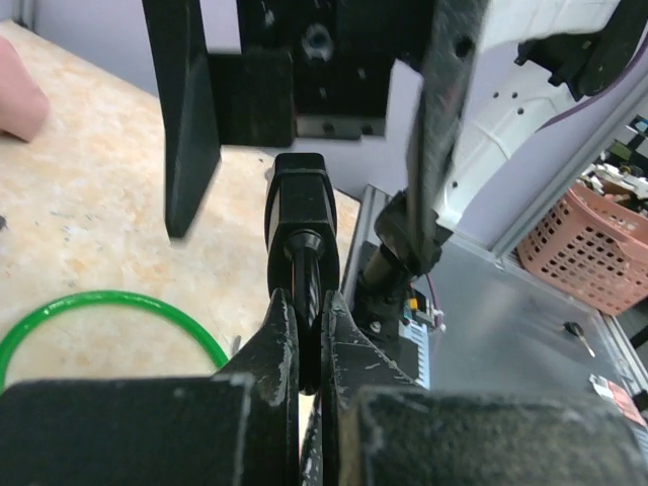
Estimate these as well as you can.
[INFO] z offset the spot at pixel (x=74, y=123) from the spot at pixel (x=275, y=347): 0.518m
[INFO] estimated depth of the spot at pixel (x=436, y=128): 0.165m
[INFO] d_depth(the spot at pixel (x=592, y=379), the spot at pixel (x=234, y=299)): 0.195m
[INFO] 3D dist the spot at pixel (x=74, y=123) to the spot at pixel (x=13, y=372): 0.405m
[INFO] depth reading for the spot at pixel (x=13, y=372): 0.334m
